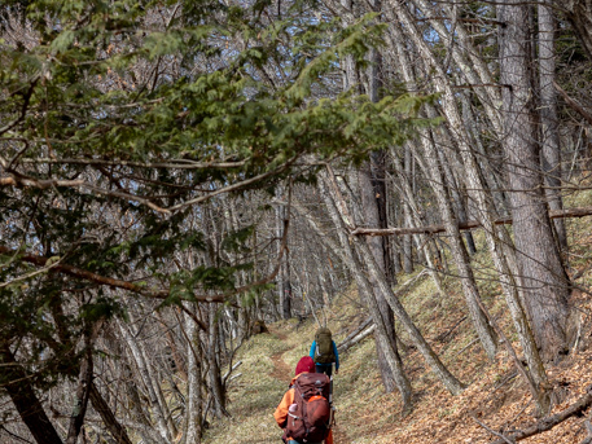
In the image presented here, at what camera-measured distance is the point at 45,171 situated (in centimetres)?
497

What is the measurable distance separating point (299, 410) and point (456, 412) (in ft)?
15.3

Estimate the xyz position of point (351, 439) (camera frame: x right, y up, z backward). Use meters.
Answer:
(1.03, -4.12, -14.60)

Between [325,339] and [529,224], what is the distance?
3.26 meters

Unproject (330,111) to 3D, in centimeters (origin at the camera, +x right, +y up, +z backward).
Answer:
(18, 58, -412)

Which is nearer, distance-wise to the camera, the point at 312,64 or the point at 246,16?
the point at 312,64

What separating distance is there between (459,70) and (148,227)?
10800 mm

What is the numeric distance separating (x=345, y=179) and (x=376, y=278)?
2090 mm

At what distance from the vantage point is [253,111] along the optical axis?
4.04 m

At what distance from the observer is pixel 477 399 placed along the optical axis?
12.7 meters

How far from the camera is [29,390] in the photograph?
237 inches

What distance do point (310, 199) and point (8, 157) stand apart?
59.4 feet

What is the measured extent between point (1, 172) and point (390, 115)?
2450 millimetres

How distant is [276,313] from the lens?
49.5 m

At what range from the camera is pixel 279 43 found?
4792mm

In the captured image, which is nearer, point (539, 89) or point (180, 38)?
point (180, 38)

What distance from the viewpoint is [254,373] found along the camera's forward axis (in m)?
25.2

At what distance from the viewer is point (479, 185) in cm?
1044

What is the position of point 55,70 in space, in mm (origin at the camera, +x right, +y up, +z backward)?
(-1347, 850, -4174)

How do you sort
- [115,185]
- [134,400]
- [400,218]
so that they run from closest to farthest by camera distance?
1. [115,185]
2. [134,400]
3. [400,218]

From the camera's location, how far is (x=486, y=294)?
59.1 ft

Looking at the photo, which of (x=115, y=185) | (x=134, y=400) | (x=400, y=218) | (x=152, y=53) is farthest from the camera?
(x=400, y=218)

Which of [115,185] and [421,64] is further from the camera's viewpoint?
[421,64]
